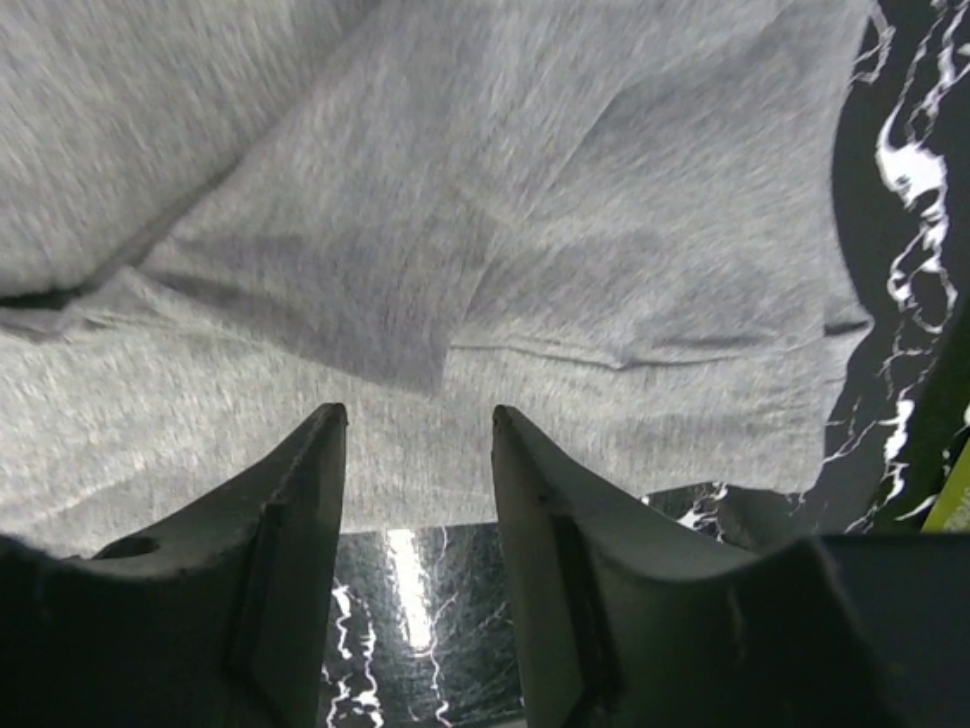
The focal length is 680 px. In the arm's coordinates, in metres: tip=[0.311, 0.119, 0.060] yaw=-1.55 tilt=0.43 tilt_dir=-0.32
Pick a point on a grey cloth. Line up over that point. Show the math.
Grey cloth: pixel (526, 180)
Where the gripper would land: (399, 357)
Gap right in the image ≈ 0.035 m
Gap up in the image ≈ 0.042 m
Image right, in the arm's axes = (cos(yaw), sin(yaw)) = (cos(-1.55), sin(-1.55)) = (0.021, -1.000)
Image up, in the arm's axes = (-sin(yaw), cos(yaw)) = (1.000, 0.021)
Move = gap right · image right + gap up · image up = 0.035 · (0.021, -1.000) + 0.042 · (1.000, 0.021) = (0.043, -0.034) m
Goal = tip + move = (0.311, 0.119) + (0.043, -0.034) = (0.354, 0.085) m
Distance to move = √(0.043² + (-0.034)²) = 0.055 m
Lined up to begin with (within 0.02 m)? 0.055 ≥ 0.02, so no
